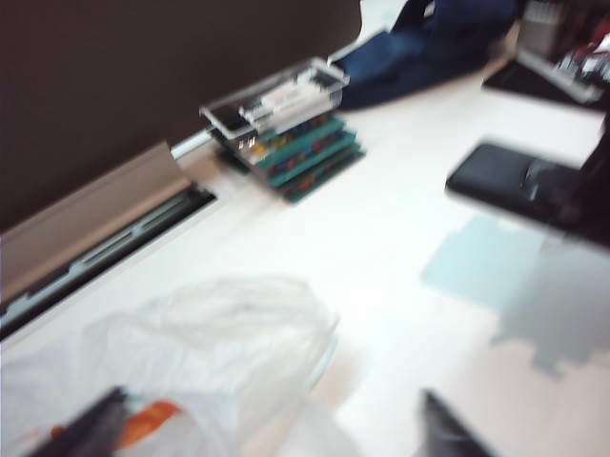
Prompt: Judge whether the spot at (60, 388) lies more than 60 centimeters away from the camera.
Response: nope

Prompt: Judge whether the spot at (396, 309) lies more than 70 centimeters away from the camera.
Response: nope

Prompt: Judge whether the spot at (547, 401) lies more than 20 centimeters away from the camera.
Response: yep

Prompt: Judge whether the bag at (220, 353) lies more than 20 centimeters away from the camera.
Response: yep

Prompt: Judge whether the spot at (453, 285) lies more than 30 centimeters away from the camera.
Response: yep

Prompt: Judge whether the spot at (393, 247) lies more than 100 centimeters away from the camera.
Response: nope

